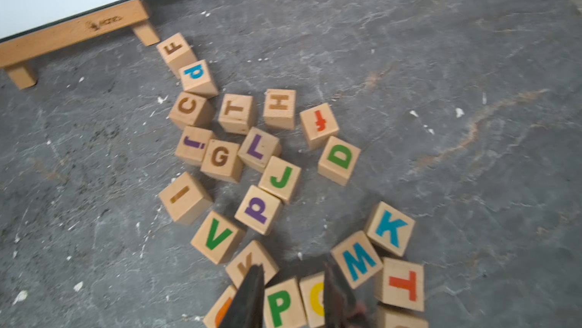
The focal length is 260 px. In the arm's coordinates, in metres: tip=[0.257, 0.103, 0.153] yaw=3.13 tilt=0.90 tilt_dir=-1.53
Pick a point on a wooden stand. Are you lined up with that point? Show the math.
Wooden stand: at (8, 56)
Where the gripper would land, going straight down: (307, 266)
Gap right in the picture ~ -0.309 m
Gap up in the picture ~ 0.179 m
Picture right, in the arm's axes = (cos(yaw), sin(yaw)) = (cos(3.13), sin(3.13)) = (-1.000, 0.012)
Picture up, in the arm's axes = (-sin(yaw), cos(yaw)) = (-0.012, -1.000)
Move = gap right * picture right + gap up * picture up = -0.309 * (-1.000, 0.012) + 0.179 * (-0.012, -1.000) = (0.307, -0.183) m
Target = tip + move = (0.257, 0.103) + (0.307, -0.183) = (0.564, -0.080) m
Length of the move = sqrt(0.307**2 + (-0.183)**2) = 0.357 m
Lined up (within 0.02 m)? 0.357 >= 0.02, so no
